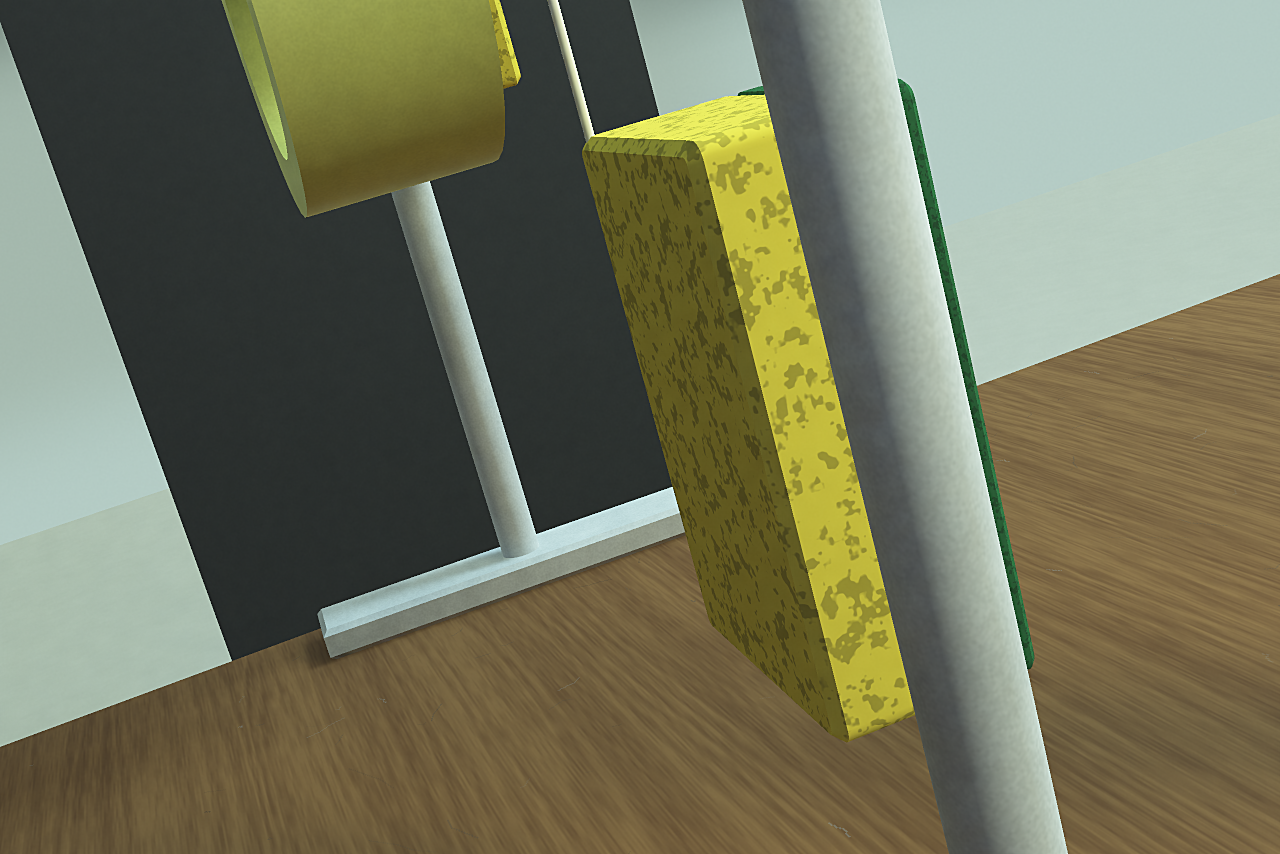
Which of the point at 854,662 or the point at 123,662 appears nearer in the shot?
the point at 854,662

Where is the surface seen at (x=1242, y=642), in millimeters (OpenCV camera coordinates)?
(157, 56, 409)

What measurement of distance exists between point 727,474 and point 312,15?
13.8cm

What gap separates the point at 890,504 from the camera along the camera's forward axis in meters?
0.181

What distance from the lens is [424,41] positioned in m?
0.335

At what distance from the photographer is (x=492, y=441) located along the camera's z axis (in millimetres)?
584

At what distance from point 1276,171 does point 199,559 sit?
12.506 feet

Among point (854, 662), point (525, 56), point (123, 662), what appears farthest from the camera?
point (123, 662)

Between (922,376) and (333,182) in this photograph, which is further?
(333,182)

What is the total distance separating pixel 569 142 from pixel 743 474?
116.9cm

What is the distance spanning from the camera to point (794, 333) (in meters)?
0.238

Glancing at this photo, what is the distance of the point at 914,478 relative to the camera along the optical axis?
178mm

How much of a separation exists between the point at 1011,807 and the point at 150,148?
120.9cm

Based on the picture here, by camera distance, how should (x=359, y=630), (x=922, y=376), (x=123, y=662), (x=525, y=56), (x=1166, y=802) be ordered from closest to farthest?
(x=922, y=376), (x=1166, y=802), (x=359, y=630), (x=525, y=56), (x=123, y=662)

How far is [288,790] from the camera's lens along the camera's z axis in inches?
18.83

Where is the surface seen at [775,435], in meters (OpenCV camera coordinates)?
(0.021, 0.001, 0.240)

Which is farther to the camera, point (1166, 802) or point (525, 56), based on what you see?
point (525, 56)

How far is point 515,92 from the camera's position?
1.369 m

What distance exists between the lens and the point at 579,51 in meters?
1.381

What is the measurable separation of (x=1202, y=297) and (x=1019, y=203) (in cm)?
163.9

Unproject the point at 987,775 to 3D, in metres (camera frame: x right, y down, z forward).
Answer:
(0.042, 0.042, 0.188)

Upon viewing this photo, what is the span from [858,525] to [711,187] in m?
0.058

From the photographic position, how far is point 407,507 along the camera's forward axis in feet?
4.588
